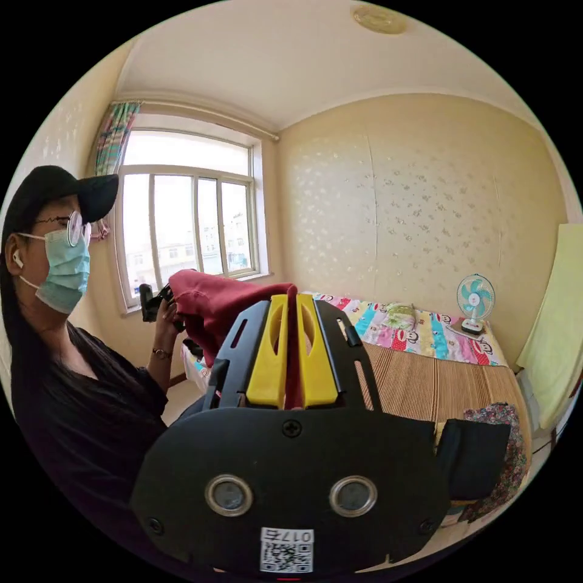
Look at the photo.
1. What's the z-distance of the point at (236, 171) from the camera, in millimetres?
approximately 1857 mm
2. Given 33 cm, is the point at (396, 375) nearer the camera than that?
no
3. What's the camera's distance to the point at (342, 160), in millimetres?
approximately 1570 mm
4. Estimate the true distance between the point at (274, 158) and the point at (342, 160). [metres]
approximately 1.086 m
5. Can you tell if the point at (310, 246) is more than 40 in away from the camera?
yes
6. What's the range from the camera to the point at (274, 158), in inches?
approximately 81.0 in
